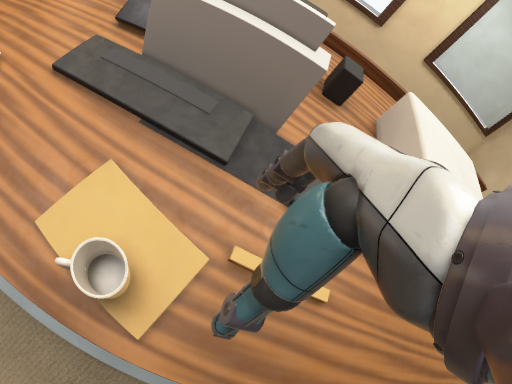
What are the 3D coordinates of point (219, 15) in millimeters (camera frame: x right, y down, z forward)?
(-78, -375, 446)

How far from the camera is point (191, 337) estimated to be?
1.255ft

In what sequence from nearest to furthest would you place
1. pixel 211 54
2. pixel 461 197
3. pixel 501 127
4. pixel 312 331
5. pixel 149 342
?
pixel 461 197, pixel 149 342, pixel 312 331, pixel 211 54, pixel 501 127

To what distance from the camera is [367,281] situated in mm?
596

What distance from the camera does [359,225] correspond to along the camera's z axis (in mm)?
84

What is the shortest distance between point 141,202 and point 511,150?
3813 millimetres

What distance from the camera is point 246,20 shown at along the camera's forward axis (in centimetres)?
44.5

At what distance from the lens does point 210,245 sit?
473mm

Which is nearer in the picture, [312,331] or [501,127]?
[312,331]

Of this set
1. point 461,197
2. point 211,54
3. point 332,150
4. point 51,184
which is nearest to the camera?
point 461,197

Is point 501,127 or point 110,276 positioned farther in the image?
point 501,127

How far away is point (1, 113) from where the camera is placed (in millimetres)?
361

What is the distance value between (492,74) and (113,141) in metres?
3.568

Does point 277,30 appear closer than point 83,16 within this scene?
Yes

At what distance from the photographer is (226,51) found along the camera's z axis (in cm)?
51.6

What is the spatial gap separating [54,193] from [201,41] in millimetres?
455

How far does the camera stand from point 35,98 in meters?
0.416

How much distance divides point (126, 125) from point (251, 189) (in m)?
0.318

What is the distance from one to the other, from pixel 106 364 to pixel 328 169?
3.963ft

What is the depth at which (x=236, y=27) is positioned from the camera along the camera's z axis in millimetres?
461

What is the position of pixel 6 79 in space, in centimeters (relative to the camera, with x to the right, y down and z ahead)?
(-65.9, -29.7, 38.8)

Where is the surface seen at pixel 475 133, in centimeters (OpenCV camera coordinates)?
(300.7, -80.2, 249.5)

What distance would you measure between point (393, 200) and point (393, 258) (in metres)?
0.019
